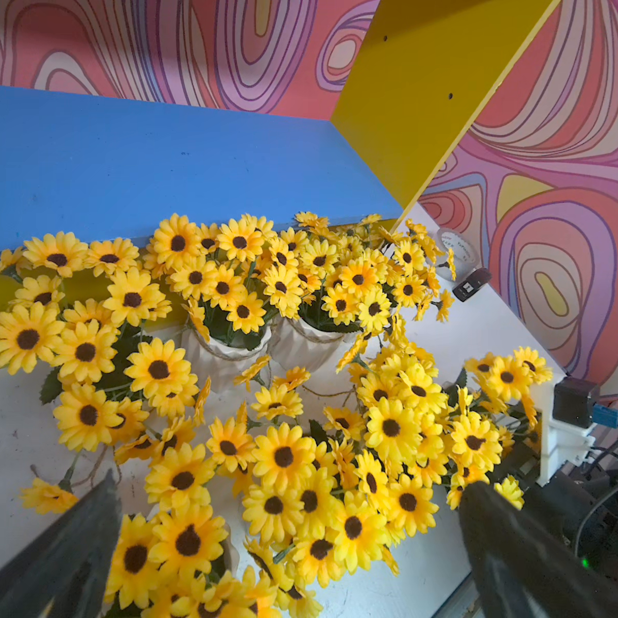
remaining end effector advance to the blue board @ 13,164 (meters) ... 0.234
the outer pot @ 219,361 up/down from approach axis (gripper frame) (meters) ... down: 0.108
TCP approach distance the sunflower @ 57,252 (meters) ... 0.150
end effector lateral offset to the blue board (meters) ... left: 0.222
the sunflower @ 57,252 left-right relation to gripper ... left
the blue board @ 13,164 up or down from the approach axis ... up
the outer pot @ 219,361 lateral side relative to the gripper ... left
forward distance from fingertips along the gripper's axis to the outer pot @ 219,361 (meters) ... 0.211
